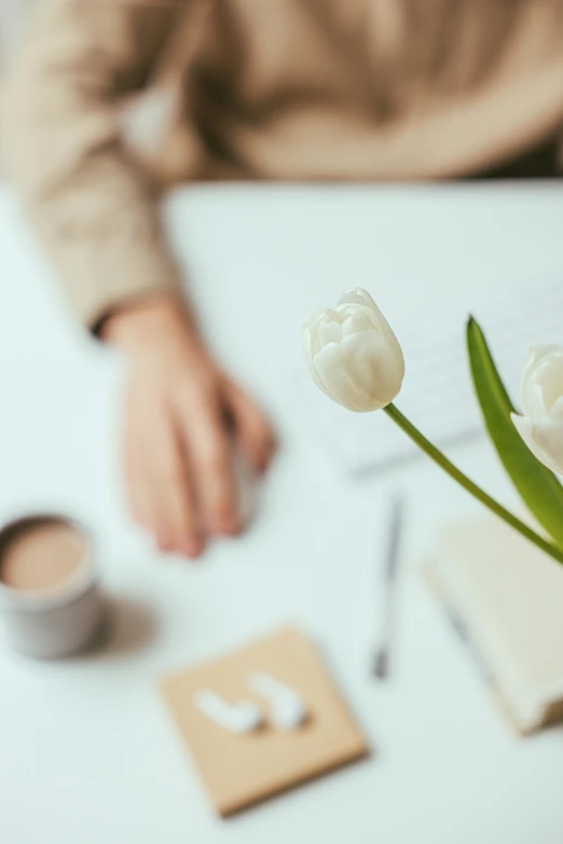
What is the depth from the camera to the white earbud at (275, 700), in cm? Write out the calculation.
Opposite edges: (261, 672), (297, 729)
Real span parallel to the image plane: about 4.3 cm
Apparent span = sqrt((297 - 261)^2 + (729 - 672)^2) = 67 px
Focal length: about 1940 px
Depth = focal length * real span / apparent span = 1940 * 4.3 / 67 = 124.5 cm
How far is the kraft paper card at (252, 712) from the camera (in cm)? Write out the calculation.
Opposite edges: (188, 751), (338, 686)
Real span parallel to the image plane: about 10.4 cm
Apparent span = sqrt((338 - 188)^2 + (751 - 686)^2) = 163 px
Depth = focal length * real span / apparent span = 1940 * 10.4 / 163 = 123.8 cm
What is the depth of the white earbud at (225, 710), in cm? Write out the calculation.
Opposite edges: (194, 704), (265, 722)
Real span parallel to the image plane: about 4.7 cm
Apparent span = sqrt((265 - 194)^2 + (722 - 704)^2) = 73 px
Depth = focal length * real span / apparent span = 1940 * 4.7 / 73 = 124.9 cm
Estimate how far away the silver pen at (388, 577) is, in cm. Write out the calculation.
Opposite edges: (401, 497), (379, 681)
Real span parallel to the image plane: about 12.5 cm
Apparent span = sqrt((401 - 379)^2 + (681 - 497)^2) = 185 px
Depth = focal length * real span / apparent span = 1940 * 12.5 / 185 = 131.1 cm
